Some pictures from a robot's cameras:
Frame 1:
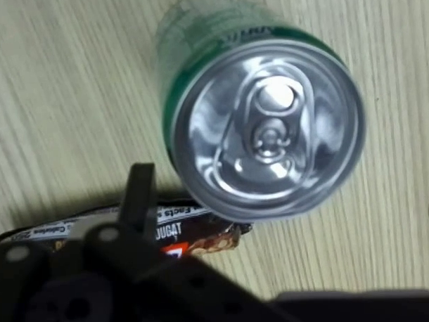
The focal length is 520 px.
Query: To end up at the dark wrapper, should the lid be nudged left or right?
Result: left
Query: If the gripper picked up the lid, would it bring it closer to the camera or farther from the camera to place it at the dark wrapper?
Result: farther
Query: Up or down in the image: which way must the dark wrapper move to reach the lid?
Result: up
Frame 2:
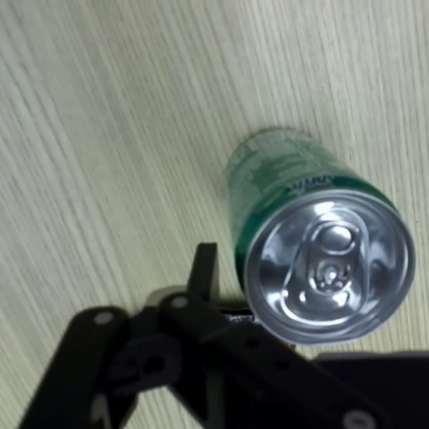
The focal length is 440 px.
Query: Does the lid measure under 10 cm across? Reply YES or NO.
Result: YES.
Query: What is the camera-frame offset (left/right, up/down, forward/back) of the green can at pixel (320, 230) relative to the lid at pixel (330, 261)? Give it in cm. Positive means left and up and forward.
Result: [+0.4, +1.0, -0.3]
